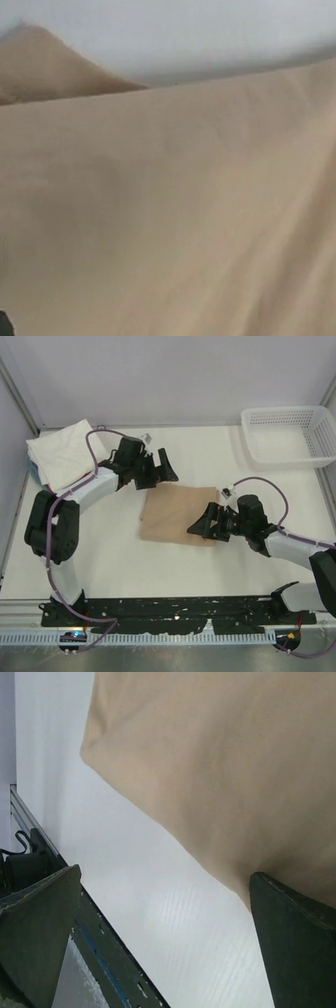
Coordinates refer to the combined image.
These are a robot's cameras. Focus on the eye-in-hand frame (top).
lens-to-point x=217, y=27 distance: 10.0 inches.
point x=93, y=81 depth estimate: 9.1 inches.
distance from camera to the tan t-shirt near x=171, y=300: 8.9 inches.
point x=276, y=0 depth from viewpoint: 10.5 inches.
farthest of point x=309, y=121 and point x=144, y=236: Point x=309, y=121.
distance point x=144, y=236 to the tan t-shirt near x=171, y=300: 1.1 inches.
point x=67, y=54 depth from viewpoint: 8.8 inches.
